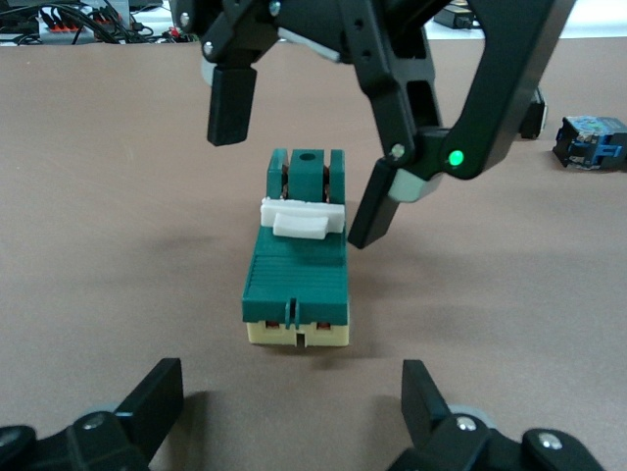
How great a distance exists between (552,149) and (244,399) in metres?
0.322

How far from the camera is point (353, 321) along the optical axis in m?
0.180

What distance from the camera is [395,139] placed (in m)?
0.142

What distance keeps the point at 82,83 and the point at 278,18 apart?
44.2 centimetres

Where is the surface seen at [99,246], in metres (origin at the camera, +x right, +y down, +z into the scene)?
(-0.129, 0.004, 0.225)

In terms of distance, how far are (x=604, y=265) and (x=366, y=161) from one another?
0.570ft

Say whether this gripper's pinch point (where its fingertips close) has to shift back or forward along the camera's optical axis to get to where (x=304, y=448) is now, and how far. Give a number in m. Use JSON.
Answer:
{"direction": "back", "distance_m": 0.030}

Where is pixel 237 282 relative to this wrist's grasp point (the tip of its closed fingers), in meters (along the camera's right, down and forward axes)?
(-0.031, -0.040, 0.037)

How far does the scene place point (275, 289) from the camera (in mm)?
157

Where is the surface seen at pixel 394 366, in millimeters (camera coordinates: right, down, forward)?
(33, 54, 161)

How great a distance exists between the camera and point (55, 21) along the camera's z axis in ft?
2.298

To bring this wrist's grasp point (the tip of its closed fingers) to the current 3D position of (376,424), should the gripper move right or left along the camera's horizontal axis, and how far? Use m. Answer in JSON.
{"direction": "right", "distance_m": 0.033}

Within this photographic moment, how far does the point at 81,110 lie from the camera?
15.99 inches

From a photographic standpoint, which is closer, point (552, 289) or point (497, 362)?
point (497, 362)

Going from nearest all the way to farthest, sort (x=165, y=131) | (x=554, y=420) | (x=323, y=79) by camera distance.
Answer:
1. (x=554, y=420)
2. (x=165, y=131)
3. (x=323, y=79)

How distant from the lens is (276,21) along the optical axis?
159mm

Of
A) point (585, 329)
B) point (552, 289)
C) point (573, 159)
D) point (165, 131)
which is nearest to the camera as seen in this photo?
point (585, 329)

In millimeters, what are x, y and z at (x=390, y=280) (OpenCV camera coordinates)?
(39, 21, 202)

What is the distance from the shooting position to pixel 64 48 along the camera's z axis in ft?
2.127

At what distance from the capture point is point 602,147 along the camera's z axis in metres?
0.286

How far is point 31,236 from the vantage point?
23.3 cm

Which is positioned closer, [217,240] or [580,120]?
[217,240]

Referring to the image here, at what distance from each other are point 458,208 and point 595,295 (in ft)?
0.303

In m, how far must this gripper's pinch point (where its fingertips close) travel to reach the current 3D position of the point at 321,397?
0.019

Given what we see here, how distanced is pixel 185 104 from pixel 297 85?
0.448ft

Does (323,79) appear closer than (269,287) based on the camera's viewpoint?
No
